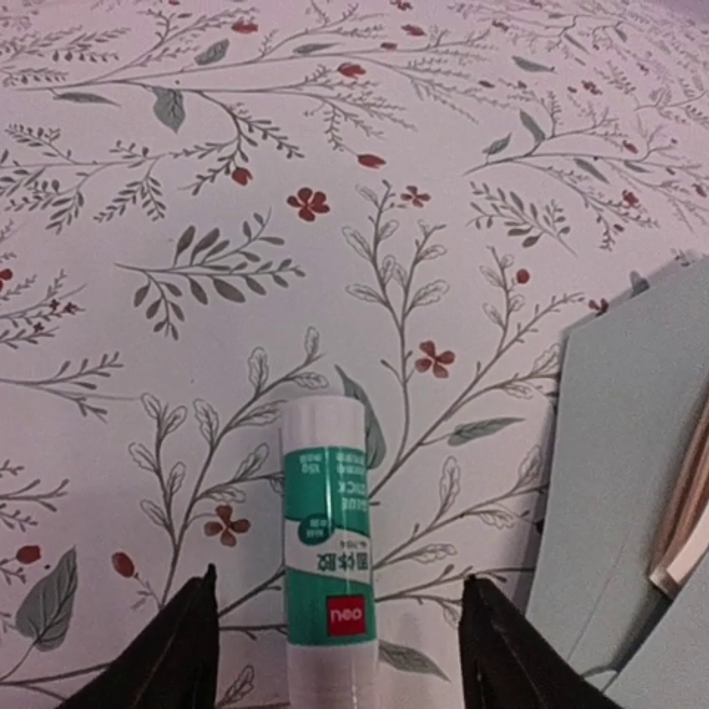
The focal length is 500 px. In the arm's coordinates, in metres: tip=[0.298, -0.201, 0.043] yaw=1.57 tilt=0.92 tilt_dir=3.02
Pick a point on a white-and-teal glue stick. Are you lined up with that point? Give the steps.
White-and-teal glue stick: pixel (327, 548)
Spot straight below the gripper: (327, 599)
Error right in the picture ≈ 0.000 m
Error up in the picture ≈ 0.012 m
Picture right, in the arm's axes = (cos(yaw), sin(yaw)) = (cos(1.57), sin(1.57)) = (0.001, 1.000)
Picture up, in the arm's axes = (-sin(yaw), cos(yaw)) = (-1.000, 0.001)
Move = error right * picture right + error up * picture up = 0.000 * (0.001, 1.000) + 0.012 * (-1.000, 0.001) = (-0.012, 0.000) m
Target = tip + move = (0.298, -0.201) + (-0.012, 0.000) = (0.286, -0.201) m
Length of the move = sqrt((-0.012)^2 + 0.000^2) = 0.012 m
Lined up (within 0.02 m)? 0.012 < 0.02, so yes
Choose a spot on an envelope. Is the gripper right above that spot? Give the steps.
Envelope: pixel (624, 488)
Spot straight below the gripper: (327, 599)
Error right in the picture ≈ 0.108 m
Error up in the picture ≈ 0.028 m
Picture right, in the arm's axes = (cos(yaw), sin(yaw)) = (cos(1.57), sin(1.57)) = (0.001, 1.000)
Picture up, in the arm's axes = (-sin(yaw), cos(yaw)) = (-1.000, 0.001)
Move = error right * picture right + error up * picture up = 0.108 * (0.001, 1.000) + 0.028 * (-1.000, 0.001) = (-0.028, 0.108) m
Target = tip + move = (0.298, -0.201) + (-0.028, 0.108) = (0.270, -0.093) m
Length of the move = sqrt((-0.028)^2 + 0.108^2) = 0.112 m
Lined up (within 0.02 m)? 0.112 >= 0.02, so no
